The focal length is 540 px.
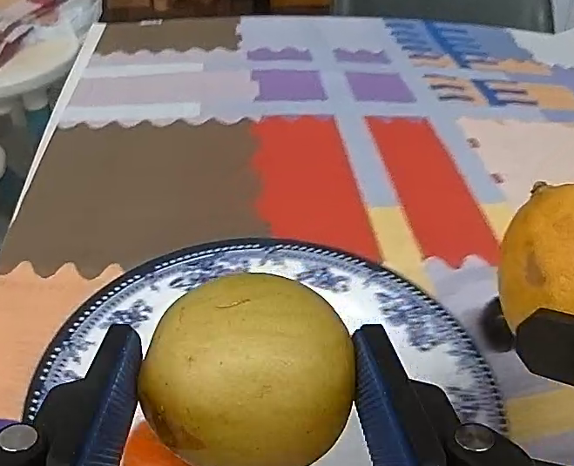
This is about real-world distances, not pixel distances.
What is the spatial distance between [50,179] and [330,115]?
0.241 metres

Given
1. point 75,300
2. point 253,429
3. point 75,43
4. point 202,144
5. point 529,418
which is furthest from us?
point 75,43

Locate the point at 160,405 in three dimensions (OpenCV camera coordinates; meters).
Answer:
(-0.025, 0.035, 0.103)

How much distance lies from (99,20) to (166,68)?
880 millimetres

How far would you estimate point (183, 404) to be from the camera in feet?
0.325

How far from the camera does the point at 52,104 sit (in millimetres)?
1109

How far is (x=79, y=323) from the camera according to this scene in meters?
0.255

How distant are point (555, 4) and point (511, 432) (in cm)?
131.2

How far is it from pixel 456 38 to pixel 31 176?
534 mm

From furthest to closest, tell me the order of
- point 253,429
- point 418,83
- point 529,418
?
1. point 418,83
2. point 529,418
3. point 253,429

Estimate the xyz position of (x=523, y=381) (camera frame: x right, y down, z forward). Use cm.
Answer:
(12.9, 8.1, 26.3)

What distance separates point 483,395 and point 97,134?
344 millimetres

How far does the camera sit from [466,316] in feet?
0.975

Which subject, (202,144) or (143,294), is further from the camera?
(202,144)

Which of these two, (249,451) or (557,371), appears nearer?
(249,451)

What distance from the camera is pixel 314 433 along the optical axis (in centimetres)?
10.2

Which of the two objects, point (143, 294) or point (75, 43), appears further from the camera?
point (75, 43)

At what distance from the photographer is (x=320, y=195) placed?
14.67 inches

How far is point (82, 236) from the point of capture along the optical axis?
0.323 meters

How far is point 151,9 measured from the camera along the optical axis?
49.53 inches

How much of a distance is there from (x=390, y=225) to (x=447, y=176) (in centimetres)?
8.2

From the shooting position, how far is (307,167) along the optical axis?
1.300 ft

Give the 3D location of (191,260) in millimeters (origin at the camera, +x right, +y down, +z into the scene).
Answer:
(-53, 15, 296)
